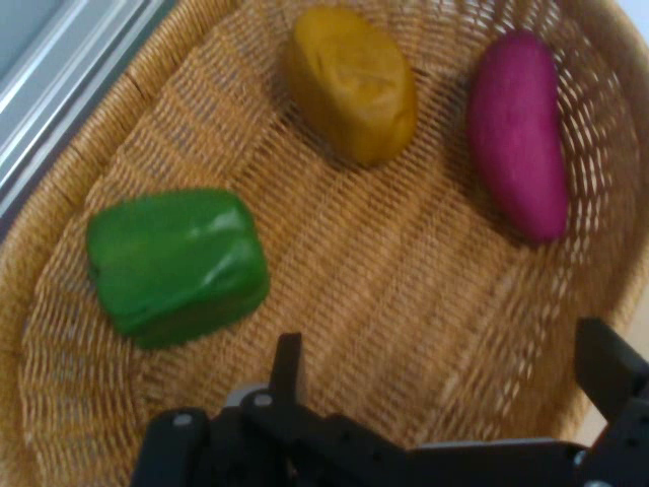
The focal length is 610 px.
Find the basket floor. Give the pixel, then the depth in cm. (407, 283), 33.3 centimeters
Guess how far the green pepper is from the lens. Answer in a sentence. Measured from the camera, the green pepper is 28.4 centimeters away.
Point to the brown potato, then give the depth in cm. (353, 83), 31.3 centimeters
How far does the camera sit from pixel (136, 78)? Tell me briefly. The camera depth at pixel (136, 78) is 31.5 centimeters.
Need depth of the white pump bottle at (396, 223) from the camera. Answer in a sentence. No white pump bottle in view, so I can't say.
